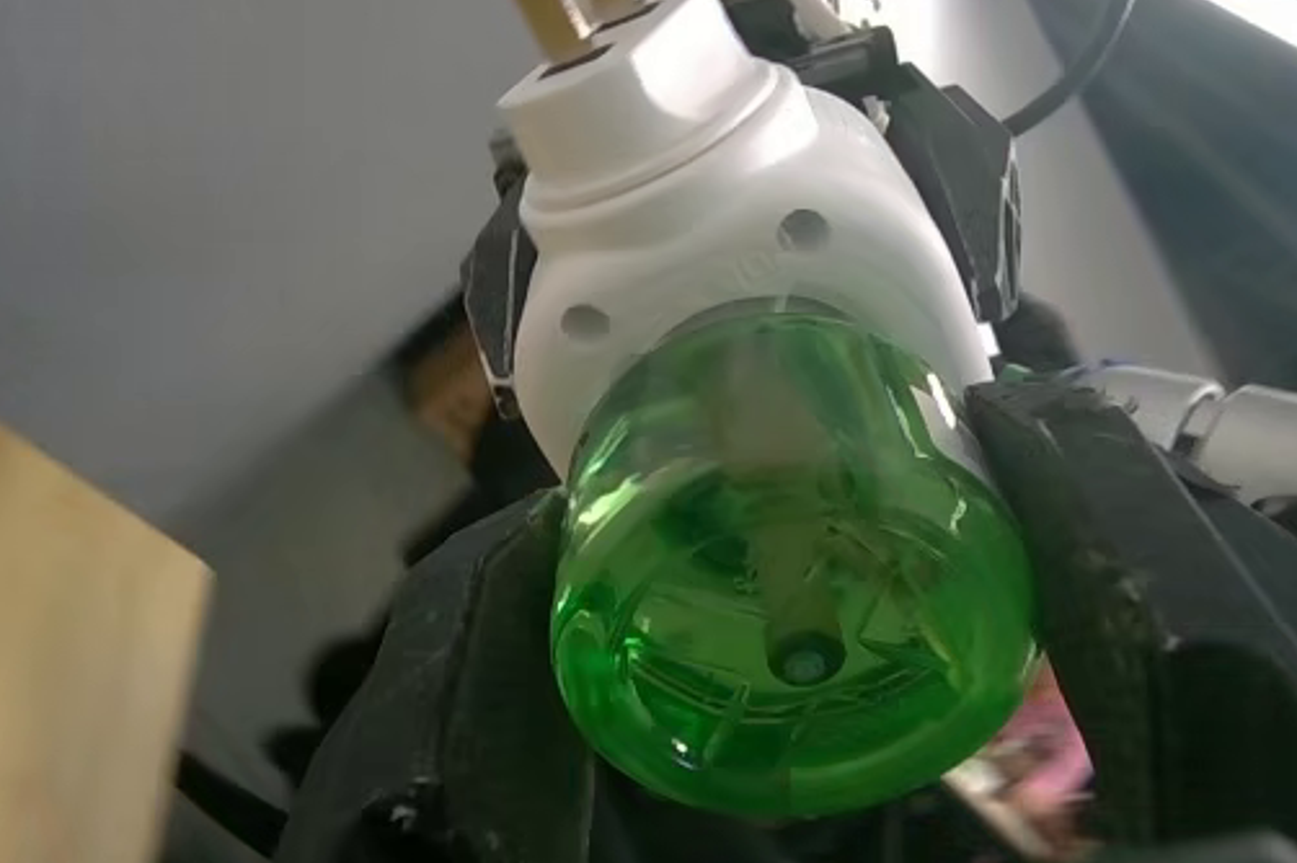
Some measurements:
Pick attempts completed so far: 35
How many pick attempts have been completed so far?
So far, 35 pick attempts have been completed.
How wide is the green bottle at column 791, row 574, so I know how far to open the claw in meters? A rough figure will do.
I'd say 0.04 m.
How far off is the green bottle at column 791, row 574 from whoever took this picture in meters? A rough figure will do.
It's roughly 0.08 m from the lens.
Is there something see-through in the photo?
Yes, there is.
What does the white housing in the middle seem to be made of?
Smooth, hard plastic.
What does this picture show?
Dark gripper jaws are holding a white plug-in device with metal prongs and a clear container of green liquid attached to it.
